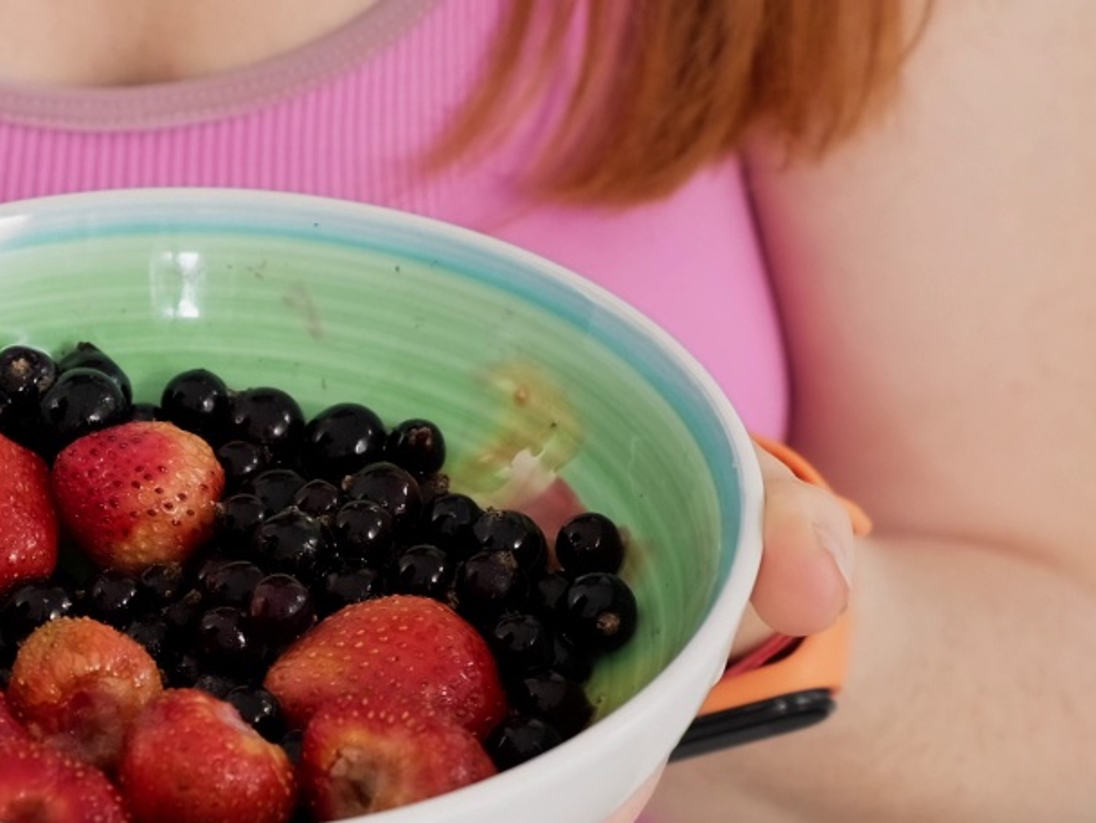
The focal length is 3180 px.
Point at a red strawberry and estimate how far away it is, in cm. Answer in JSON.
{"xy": [391, 663], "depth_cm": 53.3}
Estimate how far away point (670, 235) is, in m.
0.659
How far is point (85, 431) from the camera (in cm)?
58.3
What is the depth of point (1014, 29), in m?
0.656
